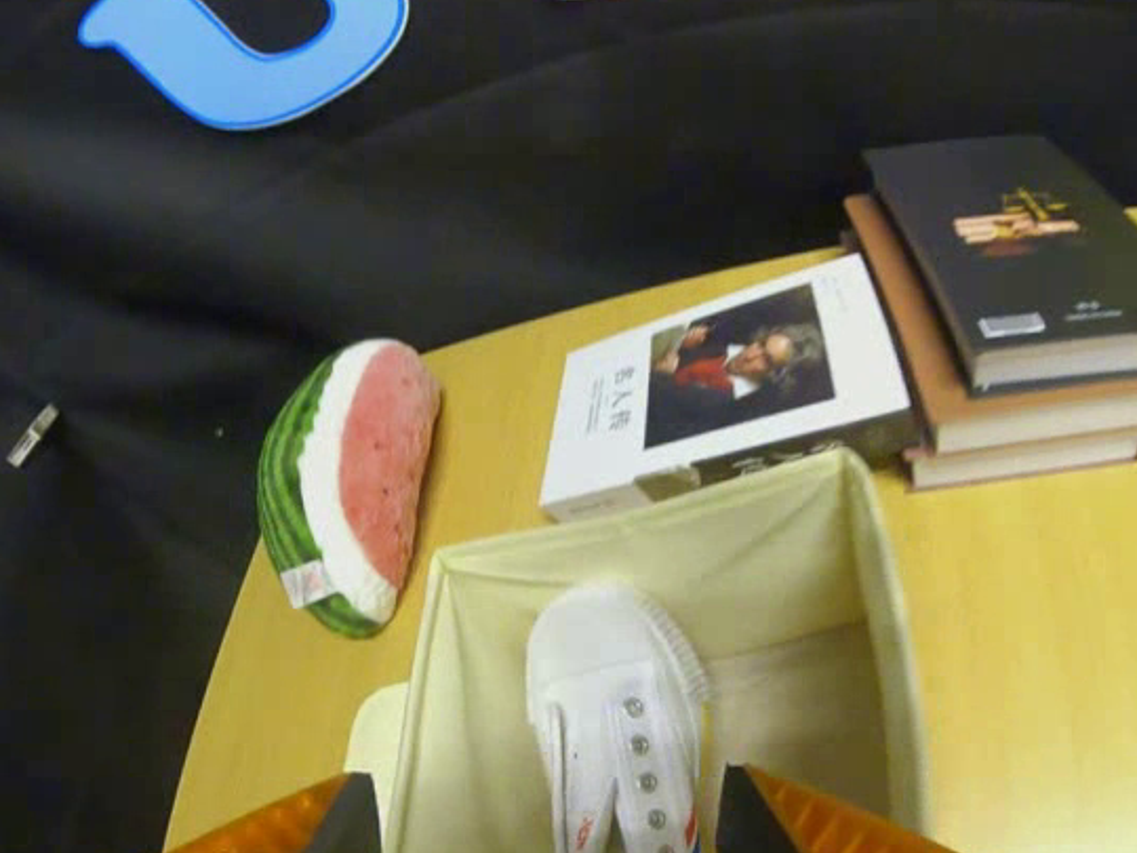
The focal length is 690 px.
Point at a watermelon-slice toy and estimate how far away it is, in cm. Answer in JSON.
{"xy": [352, 481], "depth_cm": 54.4}
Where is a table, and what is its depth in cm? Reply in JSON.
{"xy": [1100, 637], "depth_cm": 29.9}
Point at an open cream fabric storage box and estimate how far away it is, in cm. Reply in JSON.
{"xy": [898, 660], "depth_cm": 20.8}
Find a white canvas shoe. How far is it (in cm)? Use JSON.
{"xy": [628, 767], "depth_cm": 29.1}
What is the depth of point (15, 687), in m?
0.739
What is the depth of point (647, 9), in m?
0.462
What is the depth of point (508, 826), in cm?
32.2
